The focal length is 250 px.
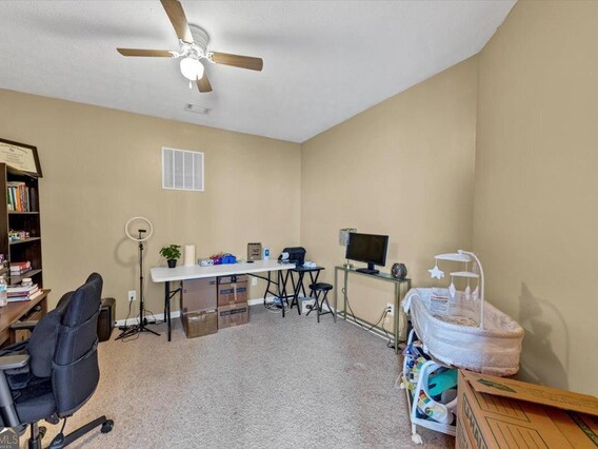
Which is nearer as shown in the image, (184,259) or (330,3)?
(330,3)

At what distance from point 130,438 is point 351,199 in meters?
3.13

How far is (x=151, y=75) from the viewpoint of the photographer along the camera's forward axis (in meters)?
2.31

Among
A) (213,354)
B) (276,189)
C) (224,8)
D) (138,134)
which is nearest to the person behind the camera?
(224,8)

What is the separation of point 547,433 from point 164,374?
253 cm

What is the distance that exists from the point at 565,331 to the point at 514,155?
1035 mm

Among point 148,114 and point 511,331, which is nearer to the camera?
point 511,331

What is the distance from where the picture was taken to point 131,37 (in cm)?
183

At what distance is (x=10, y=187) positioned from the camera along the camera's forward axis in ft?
7.06

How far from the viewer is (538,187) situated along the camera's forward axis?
145cm

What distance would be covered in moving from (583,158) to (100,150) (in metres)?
4.22

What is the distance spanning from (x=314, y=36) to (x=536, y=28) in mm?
1343

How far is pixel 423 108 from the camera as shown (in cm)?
255

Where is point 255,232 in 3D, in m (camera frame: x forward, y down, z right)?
(4.04, 0.13, -0.74)

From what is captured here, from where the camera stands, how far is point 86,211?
114 inches

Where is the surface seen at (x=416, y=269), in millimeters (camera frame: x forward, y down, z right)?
(2657, 474, 1233)

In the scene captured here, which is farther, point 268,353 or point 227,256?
point 227,256

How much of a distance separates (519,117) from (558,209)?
2.12 ft

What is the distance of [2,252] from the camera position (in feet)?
6.31

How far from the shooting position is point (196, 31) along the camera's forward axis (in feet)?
5.75

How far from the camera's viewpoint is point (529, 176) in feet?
4.97

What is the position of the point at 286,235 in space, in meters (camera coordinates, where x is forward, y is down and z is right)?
(4.33, 0.19, -0.23)

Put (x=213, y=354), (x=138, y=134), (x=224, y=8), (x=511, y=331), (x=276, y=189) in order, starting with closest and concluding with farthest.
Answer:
1. (x=511, y=331)
2. (x=224, y=8)
3. (x=213, y=354)
4. (x=138, y=134)
5. (x=276, y=189)
